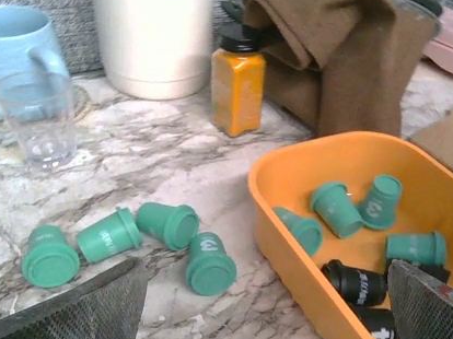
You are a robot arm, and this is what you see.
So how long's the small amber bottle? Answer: about 4.3 inches
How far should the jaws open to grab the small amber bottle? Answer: about 2.1 inches
